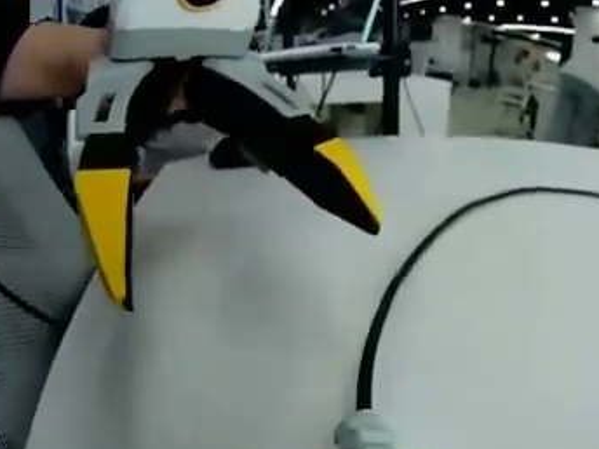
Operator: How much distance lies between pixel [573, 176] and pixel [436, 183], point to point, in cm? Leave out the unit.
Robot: 24.7
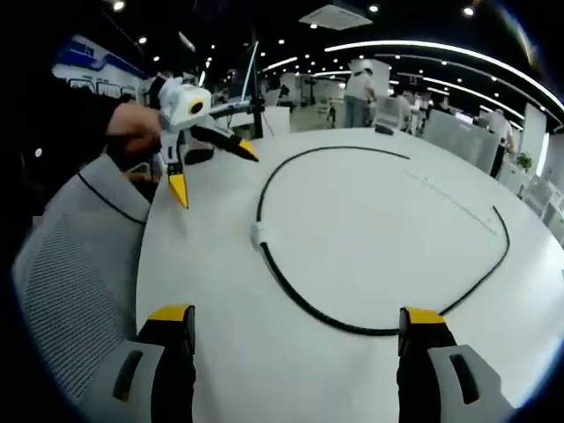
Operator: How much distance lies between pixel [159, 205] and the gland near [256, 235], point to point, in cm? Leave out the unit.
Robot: 20.9
